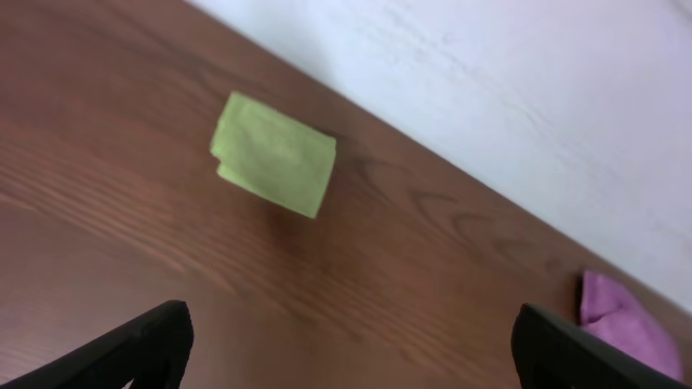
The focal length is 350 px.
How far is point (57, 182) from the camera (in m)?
0.372
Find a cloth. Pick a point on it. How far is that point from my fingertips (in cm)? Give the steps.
Where the fingertips would meet: at (345, 319), depth ~ 9.5 cm
Cloth: at (275, 155), depth ~ 46.1 cm
Forward = object depth - fingertip depth = 46.1 - 9.5 = 36.6 cm
Right of the fingertips ~ -9.6 cm
Down from the fingertips ~ -8.6 cm
Straight-line distance = sqrt(forward**2 + right**2 + down**2) = sqrt(36.6**2 + (-9.6)**2 + (-8.6)**2) = 38.8 cm
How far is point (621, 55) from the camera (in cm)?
44.7
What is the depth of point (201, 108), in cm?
46.9
